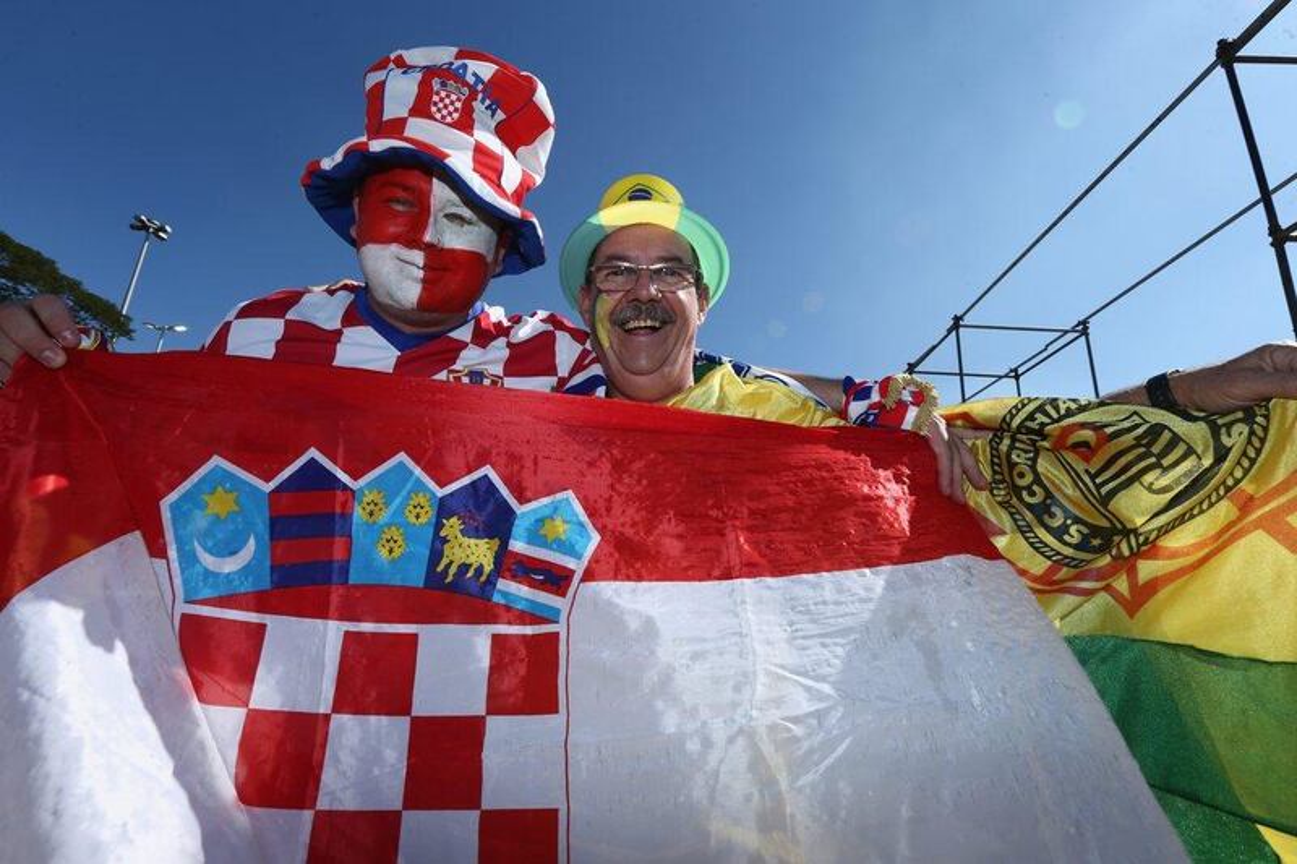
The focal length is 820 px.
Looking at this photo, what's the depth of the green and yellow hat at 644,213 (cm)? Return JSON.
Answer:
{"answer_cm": 118.3}
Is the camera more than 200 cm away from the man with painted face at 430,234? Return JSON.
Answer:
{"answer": false}
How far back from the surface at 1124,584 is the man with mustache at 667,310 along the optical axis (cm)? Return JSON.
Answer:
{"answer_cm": 22.0}
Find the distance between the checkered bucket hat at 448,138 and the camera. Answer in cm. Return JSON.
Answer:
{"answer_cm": 122.1}
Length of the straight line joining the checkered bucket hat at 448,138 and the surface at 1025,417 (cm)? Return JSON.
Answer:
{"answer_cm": 88.5}
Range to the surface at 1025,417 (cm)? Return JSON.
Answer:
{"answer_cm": 92.6}
